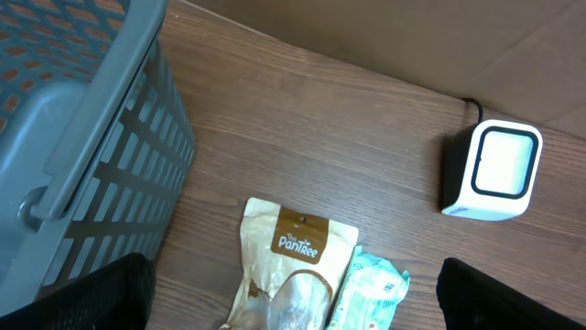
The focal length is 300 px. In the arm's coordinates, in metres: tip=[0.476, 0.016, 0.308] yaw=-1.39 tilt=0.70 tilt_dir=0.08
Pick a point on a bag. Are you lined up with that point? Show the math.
Bag: at (291, 267)
Where the gripper would land if lowered straight down: (272, 247)
Offset right in the picture ≈ 0.023 m
Offset up in the picture ≈ -0.023 m
Picture right, in the arm's axes = (cos(yaw), sin(yaw)) = (cos(-1.39), sin(-1.39)) = (0.180, -0.984)
Picture up, in the arm's axes = (-sin(yaw), cos(yaw)) = (0.984, 0.180)
Move = offset right × picture right + offset up × picture up = 0.023 × (0.180, -0.984) + (-0.023) × (0.984, 0.180) = (-0.018, -0.027) m
New position = tip + move = (0.476, 0.016) + (-0.018, -0.027) = (0.458, -0.011) m
Distance to move = √((-0.018)² + (-0.027)²) = 0.032 m
Lined up (within 0.02 m)? 0.032 ≥ 0.02, so no
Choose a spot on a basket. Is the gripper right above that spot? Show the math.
Basket: at (74, 137)
Where the gripper would land if lowered straight down: (272, 247)
Offset right in the picture ≈ -0.095 m
Offset up in the picture ≈ 0.052 m
Picture right, in the arm's axes = (cos(yaw), sin(yaw)) = (cos(-1.39), sin(-1.39)) = (0.180, -0.984)
Picture up, in the arm's axes = (-sin(yaw), cos(yaw)) = (0.984, 0.180)
Move = offset right × picture right + offset up × picture up = -0.095 × (0.180, -0.984) + 0.052 × (0.984, 0.180) = (0.034, 0.103) m
New position = tip + move = (0.476, 0.016) + (0.034, 0.103) = (0.510, 0.119) m
Distance to move = √(0.034² + 0.103²) = 0.108 m
Lined up (within 0.02 m)? 0.108 ≥ 0.02, so no
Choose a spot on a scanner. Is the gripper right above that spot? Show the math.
Scanner: at (490, 171)
Where the gripper would land if lowered straight down: (272, 247)
Offset right in the picture ≈ 0.261 m
Offset up in the picture ≈ 0.093 m
Picture right, in the arm's axes = (cos(yaw), sin(yaw)) = (cos(-1.39), sin(-1.39)) = (0.180, -0.984)
Picture up, in the arm's axes = (-sin(yaw), cos(yaw)) = (0.984, 0.180)
Move = offset right × picture right + offset up × picture up = 0.261 × (0.180, -0.984) + 0.093 × (0.984, 0.180) = (0.138, -0.240) m
New position = tip + move = (0.476, 0.016) + (0.138, -0.240) = (0.614, -0.224) m
Distance to move = √(0.138² + (-0.240)²) = 0.277 m
Lined up (within 0.02 m)? 0.277 ≥ 0.02, so no
